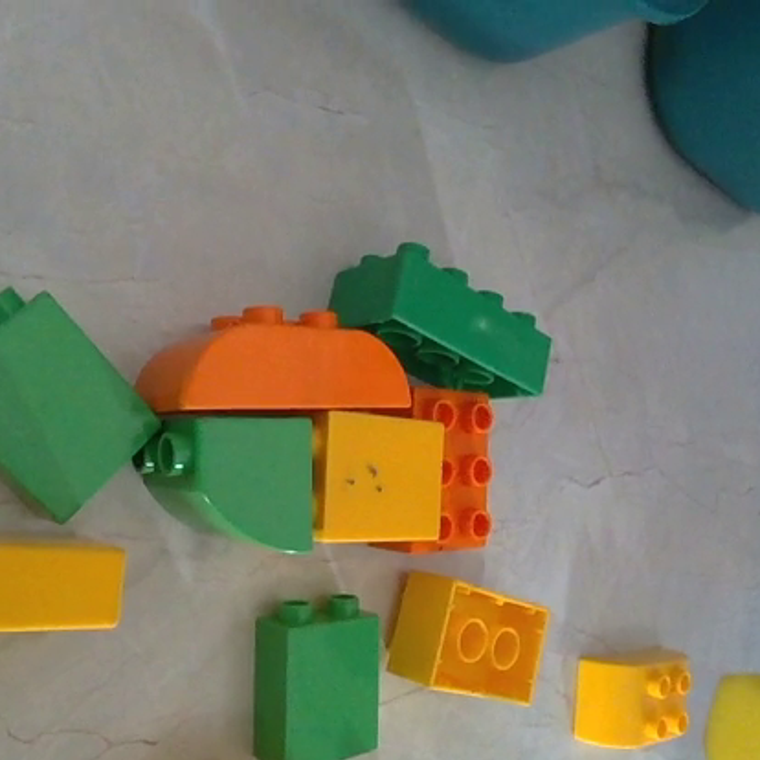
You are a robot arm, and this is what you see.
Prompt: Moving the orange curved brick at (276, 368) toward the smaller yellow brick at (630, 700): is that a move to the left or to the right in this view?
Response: right

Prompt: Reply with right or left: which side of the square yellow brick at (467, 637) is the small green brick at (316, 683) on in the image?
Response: left

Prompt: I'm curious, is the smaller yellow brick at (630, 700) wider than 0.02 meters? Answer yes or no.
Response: Yes.

